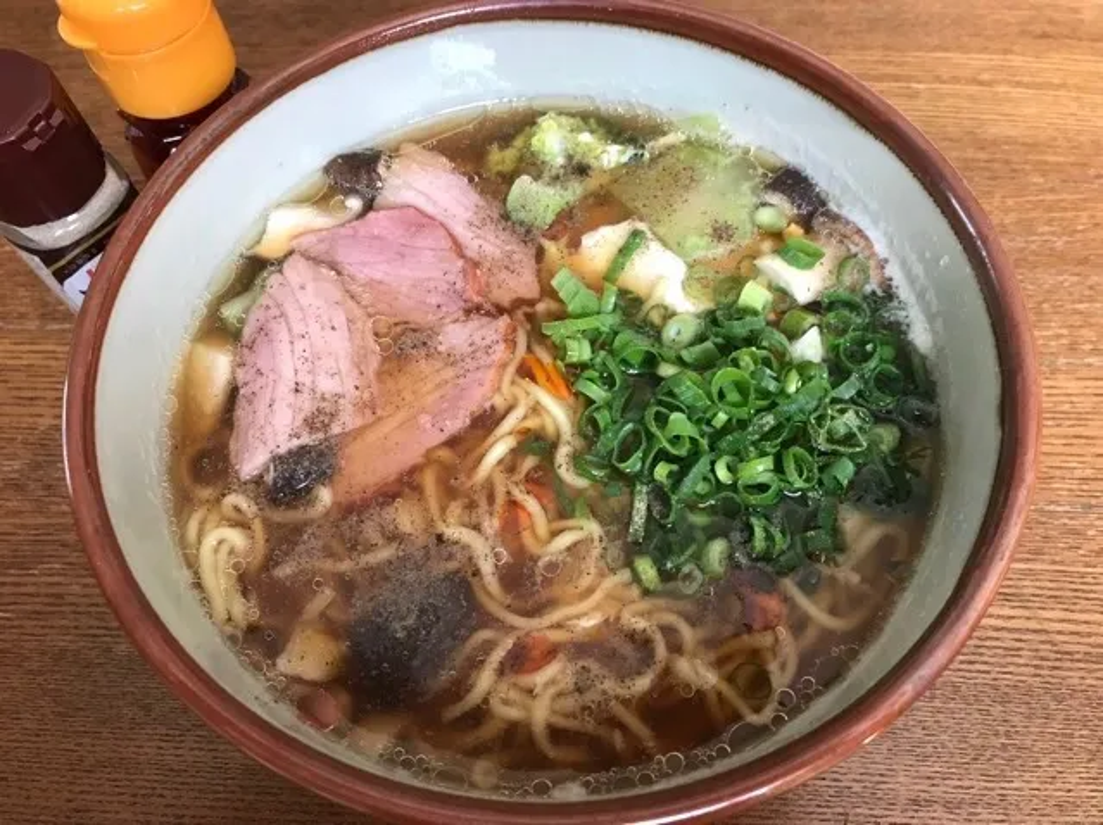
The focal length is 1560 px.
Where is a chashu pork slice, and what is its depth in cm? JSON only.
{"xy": [301, 366], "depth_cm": 32.0}
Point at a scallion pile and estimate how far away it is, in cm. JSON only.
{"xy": [743, 421], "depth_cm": 30.7}
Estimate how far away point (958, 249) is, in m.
0.298
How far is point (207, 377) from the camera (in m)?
0.323
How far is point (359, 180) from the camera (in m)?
0.344
